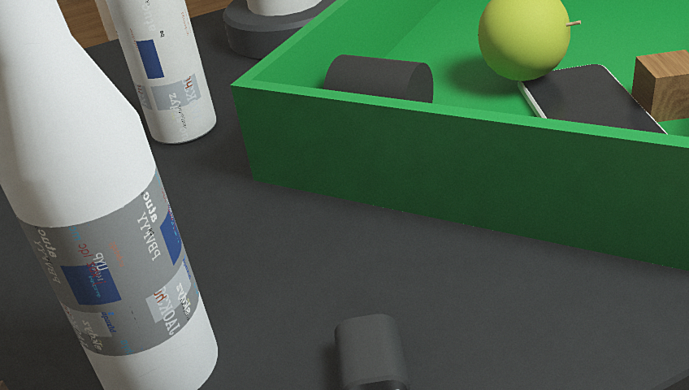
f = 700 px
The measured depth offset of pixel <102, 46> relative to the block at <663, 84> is 10.8 inches.
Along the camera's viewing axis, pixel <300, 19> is 25.1 inches out.
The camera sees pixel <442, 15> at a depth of 26.9 inches.
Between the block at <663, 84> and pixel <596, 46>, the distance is 5.1 inches.
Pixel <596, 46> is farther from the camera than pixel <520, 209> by 7.4 inches.
